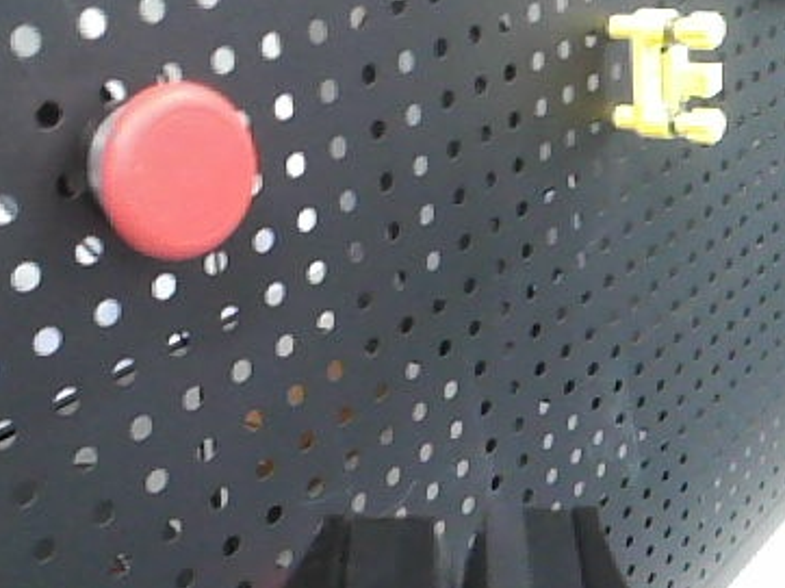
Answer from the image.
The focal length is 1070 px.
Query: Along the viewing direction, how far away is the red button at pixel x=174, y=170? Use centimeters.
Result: 23.2cm
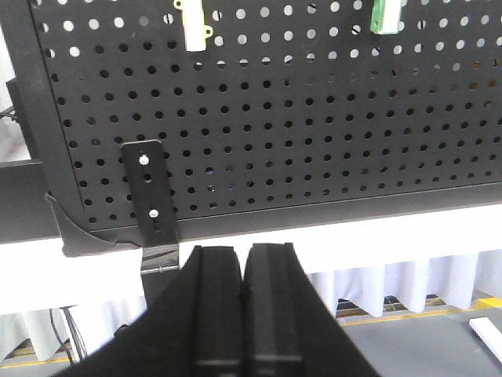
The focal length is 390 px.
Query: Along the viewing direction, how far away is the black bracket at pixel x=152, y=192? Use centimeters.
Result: 30.4cm
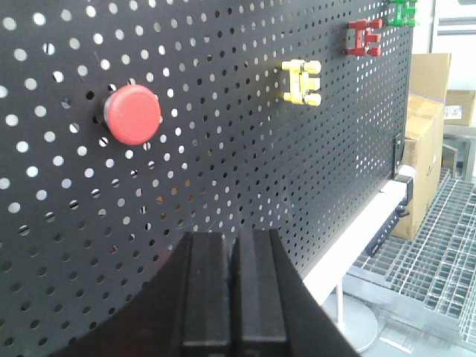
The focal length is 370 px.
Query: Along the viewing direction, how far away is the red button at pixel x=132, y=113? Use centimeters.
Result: 23.3cm
